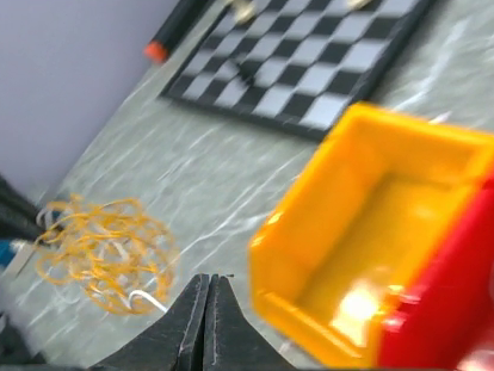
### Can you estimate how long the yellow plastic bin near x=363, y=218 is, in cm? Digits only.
18.0

